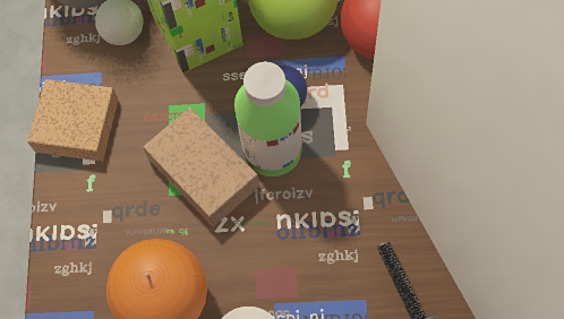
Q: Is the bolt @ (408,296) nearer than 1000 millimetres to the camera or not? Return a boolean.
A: True
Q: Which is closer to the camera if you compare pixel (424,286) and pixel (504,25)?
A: Pixel (504,25)
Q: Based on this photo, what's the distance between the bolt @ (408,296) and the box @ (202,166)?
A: 192 millimetres
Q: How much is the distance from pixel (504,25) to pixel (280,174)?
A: 349 millimetres
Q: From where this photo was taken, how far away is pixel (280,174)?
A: 757 millimetres
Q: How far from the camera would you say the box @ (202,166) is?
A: 732 millimetres
